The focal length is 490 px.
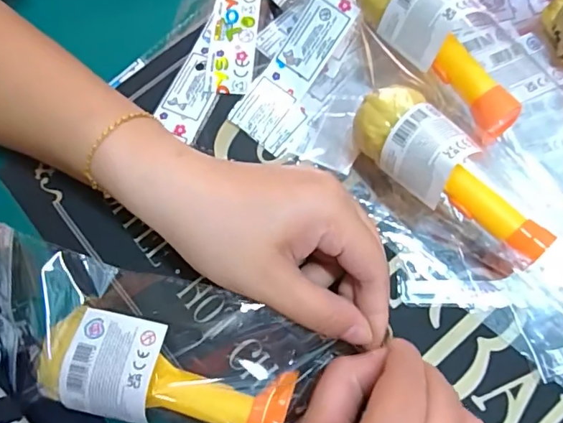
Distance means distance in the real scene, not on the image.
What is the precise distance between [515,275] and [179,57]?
24.5 centimetres

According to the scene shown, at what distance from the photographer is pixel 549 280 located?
261 millimetres

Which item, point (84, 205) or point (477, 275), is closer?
point (477, 275)

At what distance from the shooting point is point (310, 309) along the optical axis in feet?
0.74

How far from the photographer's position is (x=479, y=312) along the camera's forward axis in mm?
262

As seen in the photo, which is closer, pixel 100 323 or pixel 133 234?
pixel 100 323

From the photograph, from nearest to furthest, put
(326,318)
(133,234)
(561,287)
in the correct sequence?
(326,318)
(561,287)
(133,234)

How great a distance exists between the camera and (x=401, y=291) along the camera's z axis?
26.9 centimetres

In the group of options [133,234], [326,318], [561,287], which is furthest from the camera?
[133,234]

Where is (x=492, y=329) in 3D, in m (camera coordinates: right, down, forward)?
(0.114, 0.063, 0.259)

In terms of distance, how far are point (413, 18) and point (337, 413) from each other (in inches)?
8.00

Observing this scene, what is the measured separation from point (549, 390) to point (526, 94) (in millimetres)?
171

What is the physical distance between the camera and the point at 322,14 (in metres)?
0.30

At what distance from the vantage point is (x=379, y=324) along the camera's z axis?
238 mm

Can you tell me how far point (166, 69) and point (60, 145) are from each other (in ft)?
0.35

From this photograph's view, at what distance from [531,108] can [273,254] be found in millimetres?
189

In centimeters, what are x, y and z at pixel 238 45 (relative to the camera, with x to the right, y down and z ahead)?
(-2.7, -10.6, 32.0)

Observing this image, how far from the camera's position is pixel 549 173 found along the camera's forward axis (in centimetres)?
27.6

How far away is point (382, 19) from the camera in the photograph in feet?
0.92

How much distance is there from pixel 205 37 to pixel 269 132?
8.1 centimetres

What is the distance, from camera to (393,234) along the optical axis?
27.8 cm

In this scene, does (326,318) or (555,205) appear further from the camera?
(555,205)

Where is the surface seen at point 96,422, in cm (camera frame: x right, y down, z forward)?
(-10.5, 12.1, 28.9)
